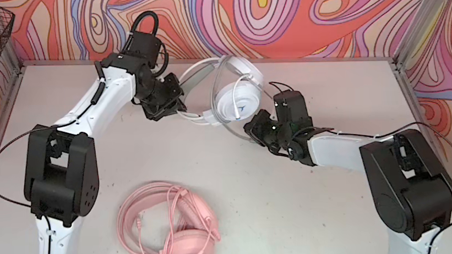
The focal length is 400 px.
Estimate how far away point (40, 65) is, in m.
1.270
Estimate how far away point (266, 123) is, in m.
0.937
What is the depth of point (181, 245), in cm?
78.8
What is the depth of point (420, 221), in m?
0.548
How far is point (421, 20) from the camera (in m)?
1.159
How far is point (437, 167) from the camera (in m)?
0.567
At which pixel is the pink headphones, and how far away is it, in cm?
(194, 239), 79.4 cm
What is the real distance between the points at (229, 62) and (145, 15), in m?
0.210
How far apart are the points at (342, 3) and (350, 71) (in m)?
0.241
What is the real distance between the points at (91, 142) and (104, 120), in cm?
8.2
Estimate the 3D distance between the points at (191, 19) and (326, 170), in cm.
56.0
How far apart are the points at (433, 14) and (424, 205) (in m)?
0.798
